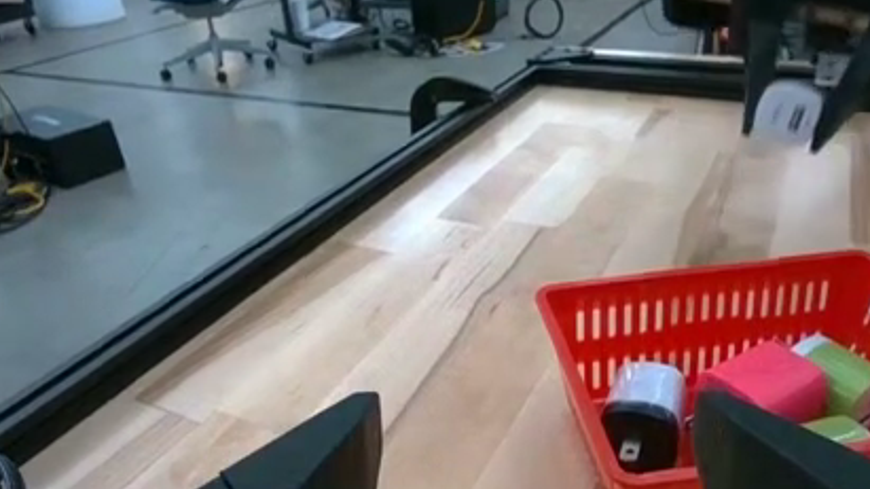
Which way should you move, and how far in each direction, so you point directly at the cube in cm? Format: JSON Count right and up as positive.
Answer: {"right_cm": 14.3, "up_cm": 2.4}
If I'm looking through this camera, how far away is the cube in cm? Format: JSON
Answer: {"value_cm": 34.3}
